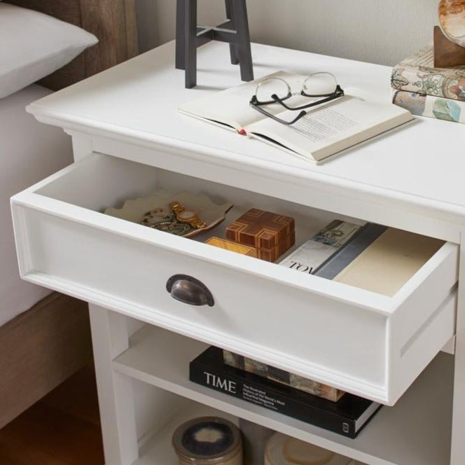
**Question:** What's the real length of the open book, longest dimension?
**Answer:** My estimate is 0.32 m.

**Question:** How long is the eyeglasses in reality?
**Answer:** I make the eyeglasses about 0.13 m.

**Question:** Would you say the wooden inlaid box at (263, 232) or the jar lid at (206, 440) is farther from the camera?
**Answer:** The jar lid sits farther back.

**Question:** length the jar lid at (206, 440) please
**Answer:** About 0.11 m.

**Question:** Check the length of the wooden inlaid box at (263, 232).
**Answer:** It's 0.10 m long.

